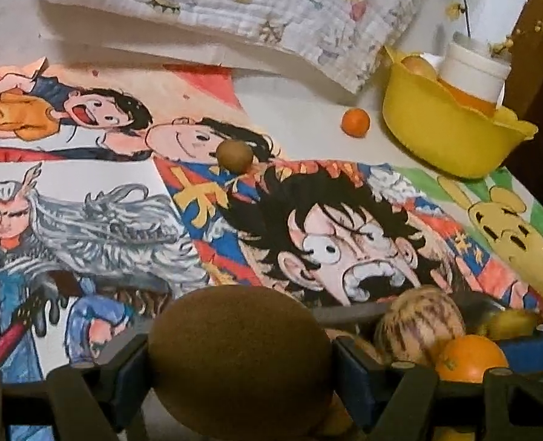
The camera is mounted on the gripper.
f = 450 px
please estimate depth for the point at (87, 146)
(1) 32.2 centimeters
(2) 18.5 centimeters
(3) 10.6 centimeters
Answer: (1)
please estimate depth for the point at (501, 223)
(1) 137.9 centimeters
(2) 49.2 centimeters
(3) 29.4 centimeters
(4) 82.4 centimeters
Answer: (2)
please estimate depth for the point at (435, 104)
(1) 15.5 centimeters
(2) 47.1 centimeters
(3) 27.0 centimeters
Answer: (2)
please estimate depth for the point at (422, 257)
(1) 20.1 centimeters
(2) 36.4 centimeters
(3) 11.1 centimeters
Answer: (2)
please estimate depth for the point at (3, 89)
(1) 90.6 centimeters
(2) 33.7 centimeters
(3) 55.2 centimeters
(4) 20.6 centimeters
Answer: (2)
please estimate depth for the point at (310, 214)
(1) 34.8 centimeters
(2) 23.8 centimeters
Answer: (1)
